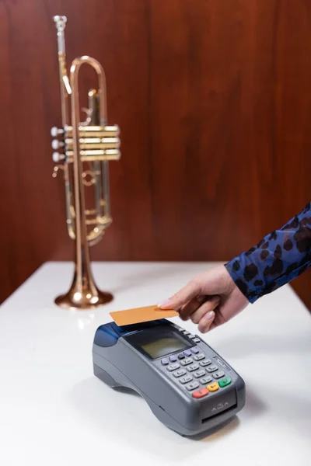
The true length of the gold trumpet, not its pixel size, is 472 millimetres.
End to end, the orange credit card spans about 80 millimetres.
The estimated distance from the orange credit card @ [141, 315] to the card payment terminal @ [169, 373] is 116 millimetres.
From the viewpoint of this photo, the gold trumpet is 1240 millimetres away.
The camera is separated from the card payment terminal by 857 millimetres.
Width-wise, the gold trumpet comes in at 109 millimetres.
